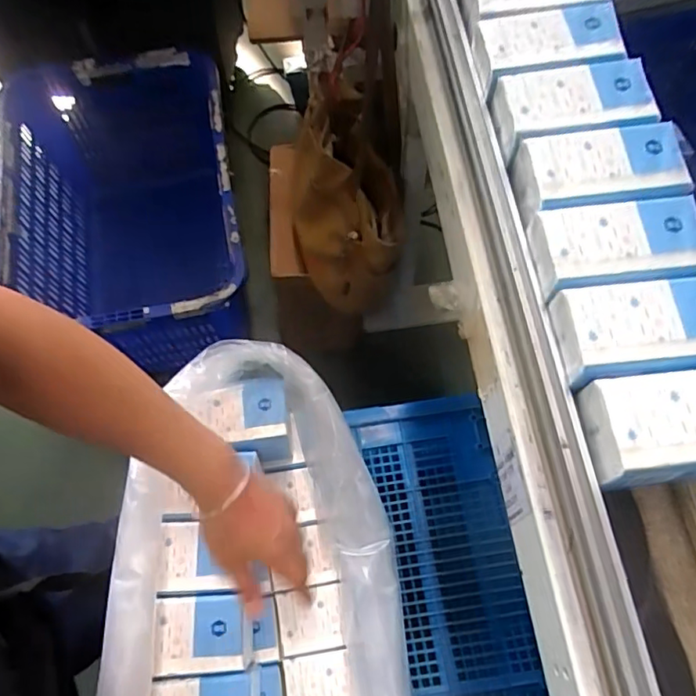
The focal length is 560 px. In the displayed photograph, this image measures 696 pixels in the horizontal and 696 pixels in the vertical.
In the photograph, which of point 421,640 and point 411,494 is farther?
point 411,494

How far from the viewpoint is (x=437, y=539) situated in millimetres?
782

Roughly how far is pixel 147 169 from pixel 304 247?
2.368ft

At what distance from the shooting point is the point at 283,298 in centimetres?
129.9

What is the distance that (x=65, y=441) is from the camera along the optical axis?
4.749ft

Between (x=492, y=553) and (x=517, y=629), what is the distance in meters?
0.097

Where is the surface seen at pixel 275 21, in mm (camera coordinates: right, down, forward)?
(-141, -627, 1110)

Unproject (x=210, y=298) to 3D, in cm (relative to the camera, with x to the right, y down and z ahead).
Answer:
(-26.2, -9.2, 106.7)

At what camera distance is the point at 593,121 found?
475mm

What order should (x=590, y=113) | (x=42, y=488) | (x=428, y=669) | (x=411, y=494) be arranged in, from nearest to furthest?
1. (x=590, y=113)
2. (x=428, y=669)
3. (x=411, y=494)
4. (x=42, y=488)

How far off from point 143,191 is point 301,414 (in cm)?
118.1

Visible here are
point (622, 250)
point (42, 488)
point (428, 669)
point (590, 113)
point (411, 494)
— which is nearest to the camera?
point (622, 250)

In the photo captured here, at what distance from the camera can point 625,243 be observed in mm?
427

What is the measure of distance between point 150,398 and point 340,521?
26.7cm

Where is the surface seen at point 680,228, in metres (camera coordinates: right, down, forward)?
(0.249, -0.089, 0.431)

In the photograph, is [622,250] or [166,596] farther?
[166,596]

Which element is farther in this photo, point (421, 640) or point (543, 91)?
point (421, 640)

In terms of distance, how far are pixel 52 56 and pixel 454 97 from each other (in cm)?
122.2

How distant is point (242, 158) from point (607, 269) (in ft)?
4.418

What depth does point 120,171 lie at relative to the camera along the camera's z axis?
1.505 meters

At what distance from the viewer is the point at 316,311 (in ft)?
4.157

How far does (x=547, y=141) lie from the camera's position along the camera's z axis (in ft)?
1.528

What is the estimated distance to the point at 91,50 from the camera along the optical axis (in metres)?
1.363
